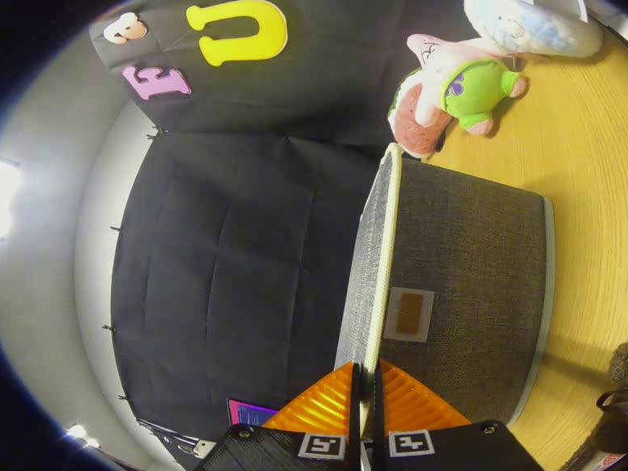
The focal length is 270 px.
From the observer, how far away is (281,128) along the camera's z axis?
1.056m

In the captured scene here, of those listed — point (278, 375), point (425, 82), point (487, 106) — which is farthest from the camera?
point (278, 375)

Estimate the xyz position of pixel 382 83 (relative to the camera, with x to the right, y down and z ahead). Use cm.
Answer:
(16.2, -49.3, 61.9)

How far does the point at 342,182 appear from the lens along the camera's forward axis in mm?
1093

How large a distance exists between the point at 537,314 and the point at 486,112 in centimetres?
31.1

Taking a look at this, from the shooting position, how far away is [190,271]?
1.082 metres

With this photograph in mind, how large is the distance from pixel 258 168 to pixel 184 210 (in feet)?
1.359

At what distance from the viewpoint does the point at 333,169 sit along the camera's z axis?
1.109m

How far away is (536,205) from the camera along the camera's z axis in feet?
0.570

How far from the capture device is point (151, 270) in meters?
1.107

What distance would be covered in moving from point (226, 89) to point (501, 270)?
3.487 feet

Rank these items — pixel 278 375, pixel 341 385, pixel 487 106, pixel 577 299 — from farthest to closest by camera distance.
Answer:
pixel 278 375, pixel 487 106, pixel 577 299, pixel 341 385

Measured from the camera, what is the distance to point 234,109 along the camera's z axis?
3.202 feet

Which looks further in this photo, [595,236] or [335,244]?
[335,244]

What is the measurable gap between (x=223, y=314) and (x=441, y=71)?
1114mm

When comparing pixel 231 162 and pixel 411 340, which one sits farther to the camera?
pixel 231 162

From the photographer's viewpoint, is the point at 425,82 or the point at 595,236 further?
the point at 425,82

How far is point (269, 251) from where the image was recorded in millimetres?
1067

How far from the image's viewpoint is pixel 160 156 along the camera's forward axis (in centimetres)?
127.1

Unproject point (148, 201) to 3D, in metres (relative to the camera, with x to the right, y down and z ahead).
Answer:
(-0.881, -0.213, 1.203)

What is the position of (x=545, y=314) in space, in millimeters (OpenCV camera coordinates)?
(188, 75, 150)

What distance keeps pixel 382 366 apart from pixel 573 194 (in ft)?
0.761

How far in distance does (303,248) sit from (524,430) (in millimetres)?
974
